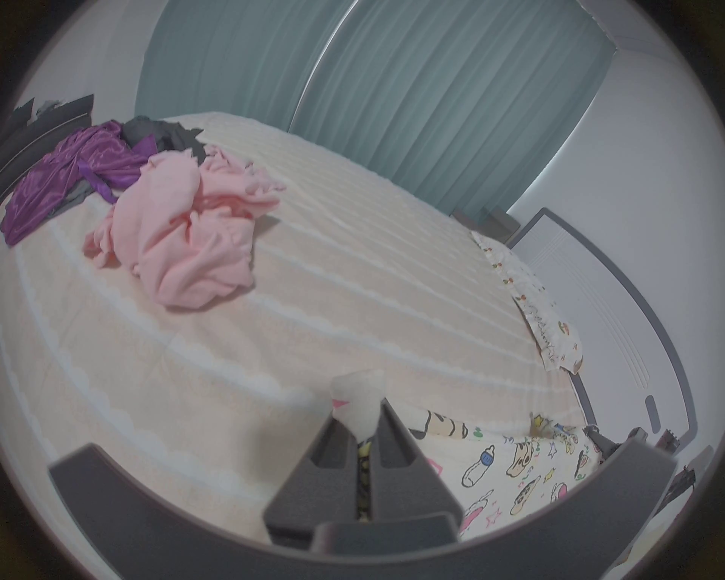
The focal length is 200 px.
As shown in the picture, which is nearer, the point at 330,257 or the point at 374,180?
the point at 330,257

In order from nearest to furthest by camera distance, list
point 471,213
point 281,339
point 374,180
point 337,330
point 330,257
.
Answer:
point 281,339, point 337,330, point 330,257, point 374,180, point 471,213

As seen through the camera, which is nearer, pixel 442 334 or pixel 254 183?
pixel 254 183

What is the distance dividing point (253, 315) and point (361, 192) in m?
0.524

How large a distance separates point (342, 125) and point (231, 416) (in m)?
1.382

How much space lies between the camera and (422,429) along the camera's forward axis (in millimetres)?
158

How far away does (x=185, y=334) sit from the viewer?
0.414 ft

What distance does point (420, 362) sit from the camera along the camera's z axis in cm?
22.6

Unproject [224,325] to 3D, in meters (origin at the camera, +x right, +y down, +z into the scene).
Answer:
(-0.120, 0.031, 0.149)

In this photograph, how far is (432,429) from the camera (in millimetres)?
164

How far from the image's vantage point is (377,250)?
14.05 inches

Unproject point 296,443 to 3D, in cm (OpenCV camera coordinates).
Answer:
(-4.6, 11.0, 11.4)

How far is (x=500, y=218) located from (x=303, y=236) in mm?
1519

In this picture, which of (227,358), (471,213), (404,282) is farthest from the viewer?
(471,213)

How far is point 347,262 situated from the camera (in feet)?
0.953

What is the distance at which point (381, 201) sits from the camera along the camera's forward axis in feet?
1.954

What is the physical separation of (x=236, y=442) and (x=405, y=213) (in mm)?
689

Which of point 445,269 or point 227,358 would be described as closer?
point 227,358

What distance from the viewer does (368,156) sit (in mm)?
1098

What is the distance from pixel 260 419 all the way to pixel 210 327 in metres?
0.087

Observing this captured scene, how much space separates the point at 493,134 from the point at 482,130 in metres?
0.088

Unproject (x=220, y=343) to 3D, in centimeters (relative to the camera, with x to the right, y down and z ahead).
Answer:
(-11.7, 4.4, 13.9)

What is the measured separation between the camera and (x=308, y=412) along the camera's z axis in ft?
0.436
